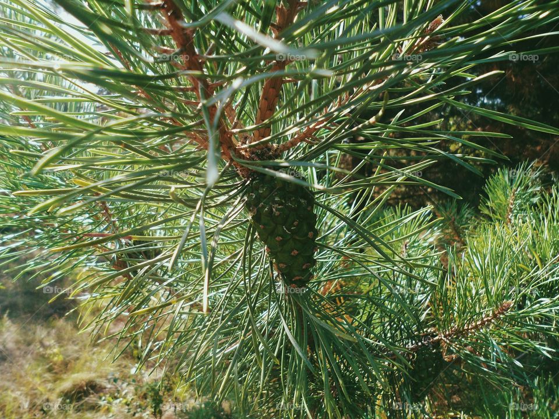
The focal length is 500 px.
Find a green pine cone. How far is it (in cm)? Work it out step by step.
Pixel: (285, 225)
Edges: (266, 175), (304, 284)
Apparent span = sqrt((304 - 266)^2 + (284 - 175)^2) = 115 px
True span: about 5.2 cm
Distance from the camera = focal length * true span / apparent span = 500 * 5.2 / 115 = 22.6 cm
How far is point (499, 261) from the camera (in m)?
0.293
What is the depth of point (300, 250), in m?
0.234
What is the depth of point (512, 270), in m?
0.297
